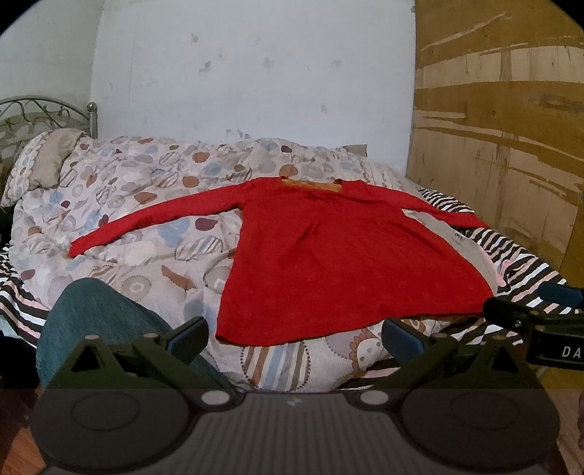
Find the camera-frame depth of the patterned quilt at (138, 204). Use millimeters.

582 mm

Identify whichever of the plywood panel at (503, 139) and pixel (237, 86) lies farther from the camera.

Pixel (237, 86)

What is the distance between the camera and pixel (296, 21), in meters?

1.223 m

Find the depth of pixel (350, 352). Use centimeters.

27.2 cm

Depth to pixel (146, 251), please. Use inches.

16.2 in

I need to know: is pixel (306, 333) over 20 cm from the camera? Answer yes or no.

Yes

